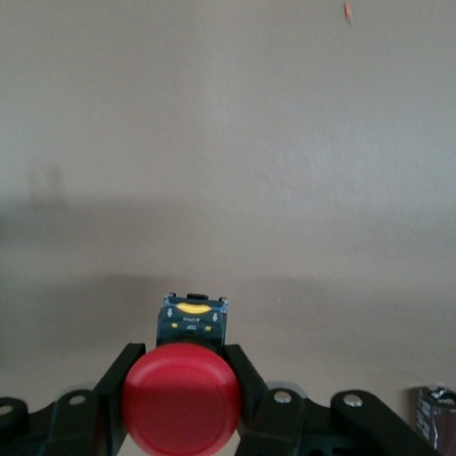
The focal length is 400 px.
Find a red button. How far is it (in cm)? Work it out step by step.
Position in the image: (180, 392)
Edge pixels: (123, 399), (239, 399)
Apparent size = 239 - 123 = 116 px
Real size ~ 3.7 cm
Distance = focal length * real size / apparent size = 400 * 3.7 / 116 = 12.8 cm
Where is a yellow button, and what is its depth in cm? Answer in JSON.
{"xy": [189, 308], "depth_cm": 15.6}
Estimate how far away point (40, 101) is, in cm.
25.4
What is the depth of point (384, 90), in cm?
26.1
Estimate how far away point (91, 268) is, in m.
0.263
